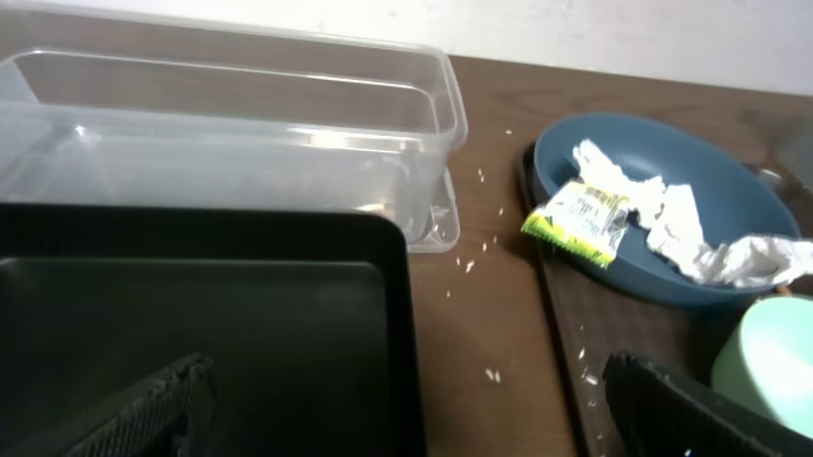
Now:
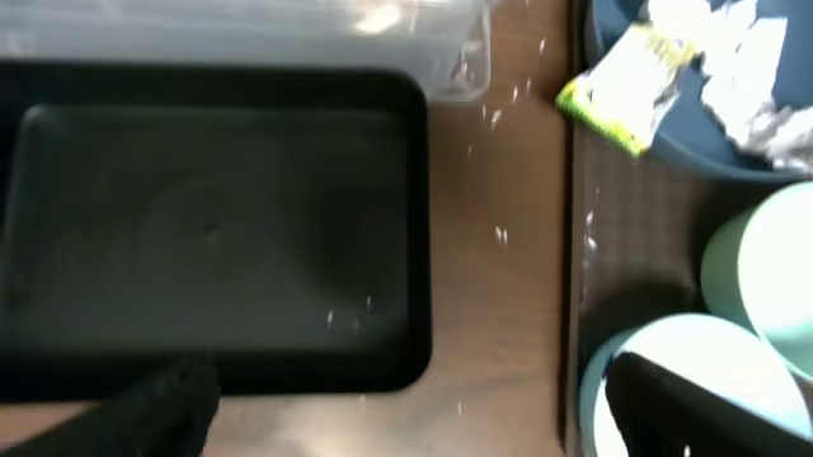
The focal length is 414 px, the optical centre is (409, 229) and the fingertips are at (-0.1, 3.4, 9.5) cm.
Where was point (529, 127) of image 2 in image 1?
[502, 274]
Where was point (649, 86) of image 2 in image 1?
[599, 218]
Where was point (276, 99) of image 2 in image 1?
[260, 245]
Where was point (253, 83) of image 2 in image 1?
[241, 225]
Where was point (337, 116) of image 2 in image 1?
[318, 262]
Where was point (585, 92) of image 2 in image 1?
[545, 219]
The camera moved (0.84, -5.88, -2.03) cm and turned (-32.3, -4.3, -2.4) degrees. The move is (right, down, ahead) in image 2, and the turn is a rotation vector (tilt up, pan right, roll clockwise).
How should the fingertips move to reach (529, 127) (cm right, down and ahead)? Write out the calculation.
In image 1: (502, 274)
Lens distortion: small
With the camera's turn undone = (502, 274) rotated by (32.3, 4.3, 2.4) degrees = (551, 30)
Parallax in y = 30 − 127 = -97 px
Pixels from centre = 30 − 229 = -199 px
Depth = (focal length × move down − pixels from centre × move ahead) ÷ parallax = (414 × (-5.88) − (-199) × (-2.03)) ÷ (-97) = (-2434.32 − 403.97) ÷ (-97) = -2838.29 ÷ (-97) = 29.3 cm
Right of the camera = (x − centre x) × depth ÷ focal length = (529 − 409) × 29.3 ÷ 414 = 8.5 cm
Down from the camera = (y − centre y) × depth ÷ focal length = (127 − 229) × 29.3 ÷ 414 = -7.2 cm
Offset = (right, down, depth) − fingertips = (8.5, -7.2, 29.3) − (-0.1, 3.4, 9.5) = (8.6, -10.6, 19.8) cm
Is that point where the fingertips would close? no
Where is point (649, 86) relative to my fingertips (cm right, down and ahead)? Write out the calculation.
In image 1: (599, 218)
Lens distortion: small
With the camera's turn undone = (599, 218) rotated by (32.3, 4.3, 2.4) degrees = (688, -43)
Parallax in y = -43 − 86 = -129 px
Pixels from centre = -43 − 229 = -272 px
Depth = (focal length × move down − pixels from centre × move ahead) ÷ parallax = (414 × (-5.88) − (-272) × (-2.03)) ÷ (-129) = (-2434.32 − 552.16) ÷ (-129) = -2986.48 ÷ (-129) = 23.2 cm
Right of the camera = (x − centre x) × depth ÷ focal length = (649 − 409) × 23.2 ÷ 414 = 13.4 cm
Down from the camera = (y − centre y) × depth ÷ focal length = (86 − 229) × 23.2 ÷ 414 = -8.0 cm
Offset = (right, down, depth) − fingertips = (13.4, -8.0, 23.2) − (-0.1, 3.4, 9.5) = (13.5, -11.4, 13.7) cm
Is that point where the fingertips would close? no
